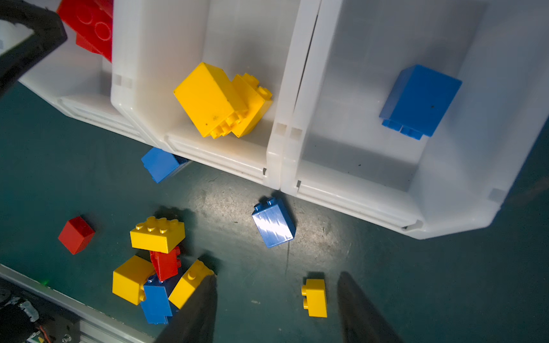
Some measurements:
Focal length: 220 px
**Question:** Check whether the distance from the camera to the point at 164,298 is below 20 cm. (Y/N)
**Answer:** N

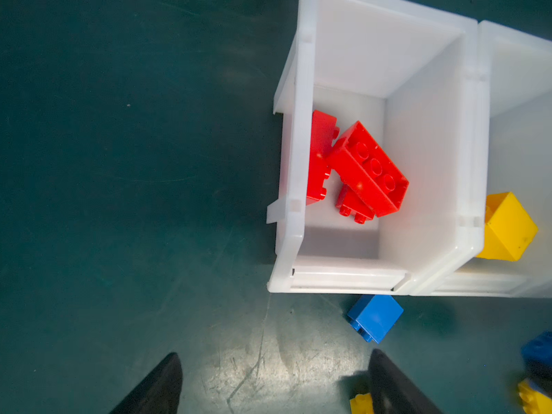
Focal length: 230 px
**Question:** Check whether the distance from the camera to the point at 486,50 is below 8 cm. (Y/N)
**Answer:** N

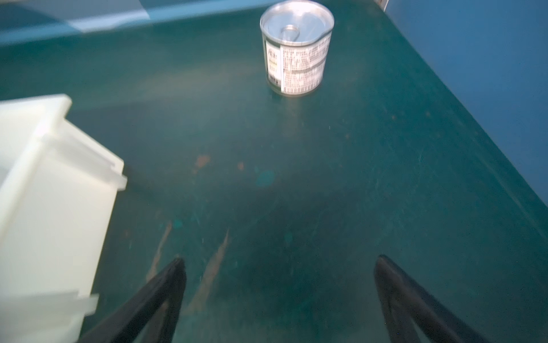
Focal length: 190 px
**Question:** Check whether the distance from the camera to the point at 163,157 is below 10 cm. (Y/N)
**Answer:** N

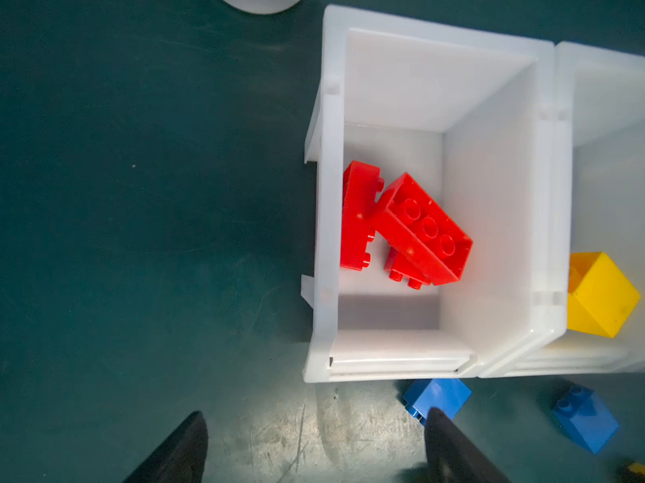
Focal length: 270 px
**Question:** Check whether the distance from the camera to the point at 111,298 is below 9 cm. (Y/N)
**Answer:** N

